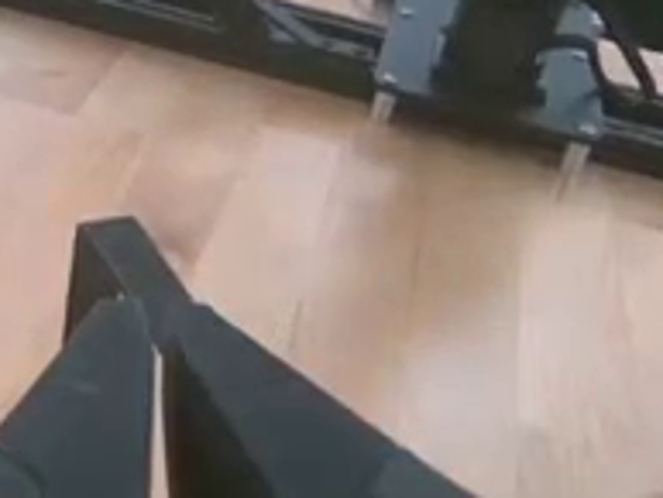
Of the surface at (286, 276) and the surface at (513, 489), the camera is farther from the surface at (286, 276).
Of the surface at (32, 242) and the surface at (582, 73), the more remote from the camera is the surface at (582, 73).
The distance from the surface at (475, 118) to the surface at (582, 73) is 7.7 centimeters.
The distance from the camera to the surface at (475, 118) is 63.4 centimeters.
Relative to the camera, the surface at (286, 266) sits at a depth of 50.6 centimeters.
The surface at (630, 472) lies at roughly 45.4 centimeters from the camera.
